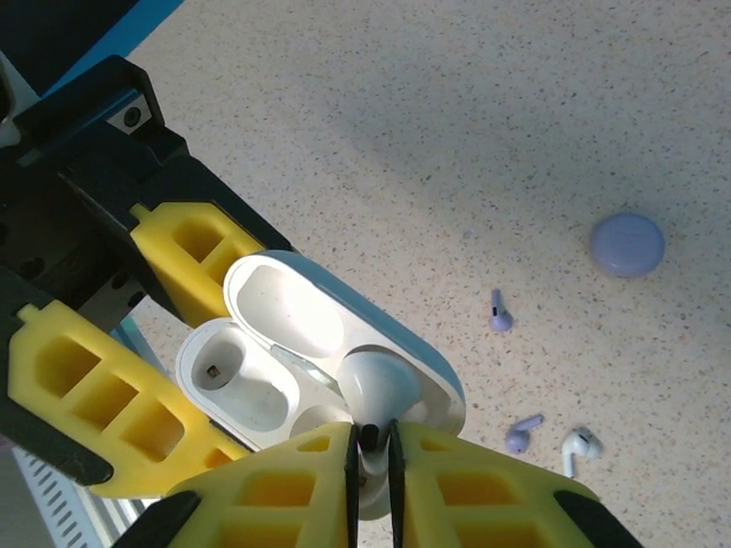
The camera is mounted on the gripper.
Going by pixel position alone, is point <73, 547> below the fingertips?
Yes.
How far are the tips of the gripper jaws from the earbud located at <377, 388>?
Close to 11 mm.
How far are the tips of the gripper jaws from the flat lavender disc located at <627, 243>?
Close to 304 mm.
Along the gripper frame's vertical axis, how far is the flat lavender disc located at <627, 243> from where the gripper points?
It's 48 mm down in the gripper's frame.
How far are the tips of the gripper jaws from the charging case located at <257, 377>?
Close to 34 mm.
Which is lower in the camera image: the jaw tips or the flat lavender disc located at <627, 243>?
The jaw tips are lower in the camera image.
